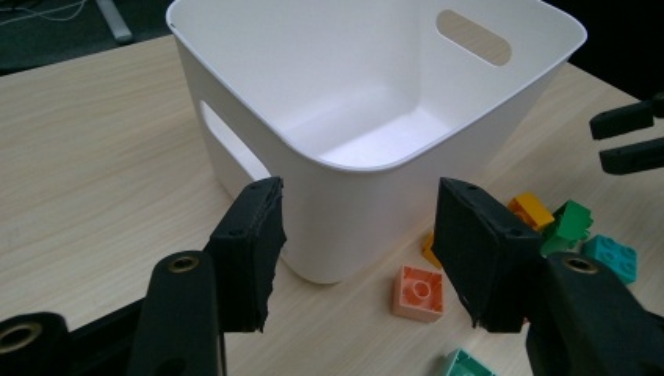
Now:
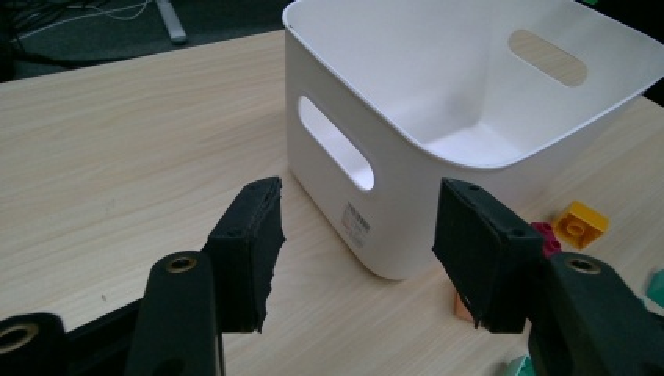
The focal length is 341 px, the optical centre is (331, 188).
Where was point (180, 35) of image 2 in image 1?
[125, 34]
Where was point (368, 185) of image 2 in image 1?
hidden
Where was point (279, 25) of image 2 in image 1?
hidden
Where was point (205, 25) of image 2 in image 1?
[152, 22]
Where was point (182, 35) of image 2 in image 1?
[127, 34]
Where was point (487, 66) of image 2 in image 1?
[419, 50]
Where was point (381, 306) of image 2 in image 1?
[316, 312]
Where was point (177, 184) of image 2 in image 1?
[94, 204]
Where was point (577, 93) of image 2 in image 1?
[503, 73]
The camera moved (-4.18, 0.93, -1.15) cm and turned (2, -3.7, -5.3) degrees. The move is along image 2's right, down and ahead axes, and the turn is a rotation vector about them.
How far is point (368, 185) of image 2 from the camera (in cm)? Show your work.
Same point in image 1: hidden, so can't triangulate
Depth by eye: about 32.4 cm
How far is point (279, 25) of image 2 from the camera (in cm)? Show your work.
Same point in image 1: hidden, so can't triangulate
Depth by eye: about 177.8 cm
